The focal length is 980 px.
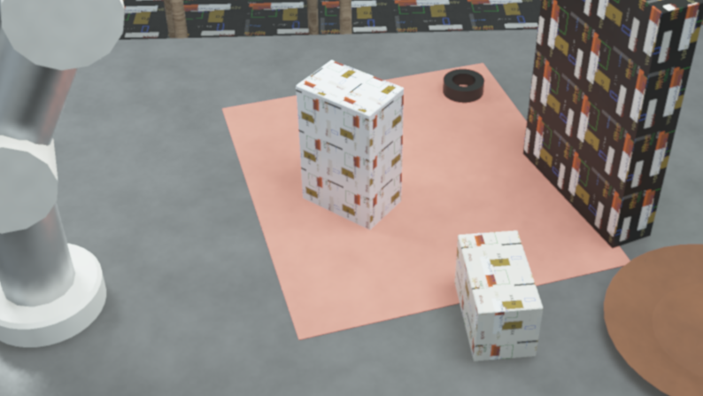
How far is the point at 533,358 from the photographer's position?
0.972 meters

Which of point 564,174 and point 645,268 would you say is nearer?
point 645,268

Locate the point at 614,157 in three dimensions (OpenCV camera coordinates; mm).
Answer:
(279, -43, 1037)

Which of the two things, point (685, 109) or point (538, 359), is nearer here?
point (538, 359)

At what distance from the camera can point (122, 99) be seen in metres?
1.336

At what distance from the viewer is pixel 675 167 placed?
1202mm

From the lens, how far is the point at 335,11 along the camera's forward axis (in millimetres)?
2855

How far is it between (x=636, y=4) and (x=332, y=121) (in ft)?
1.100

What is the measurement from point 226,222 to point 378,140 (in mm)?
214

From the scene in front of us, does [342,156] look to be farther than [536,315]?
Yes

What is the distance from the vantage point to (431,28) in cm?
277.2

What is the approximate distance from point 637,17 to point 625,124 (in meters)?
0.118

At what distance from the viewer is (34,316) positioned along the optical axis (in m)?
0.979

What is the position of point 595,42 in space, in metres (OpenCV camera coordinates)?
(0.253, -0.162, 1.011)

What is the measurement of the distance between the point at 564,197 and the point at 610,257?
10.8cm

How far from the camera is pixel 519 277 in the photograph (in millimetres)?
959

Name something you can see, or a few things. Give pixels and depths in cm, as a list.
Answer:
- box (351, 143): 105.8 cm

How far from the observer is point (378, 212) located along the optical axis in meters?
1.120
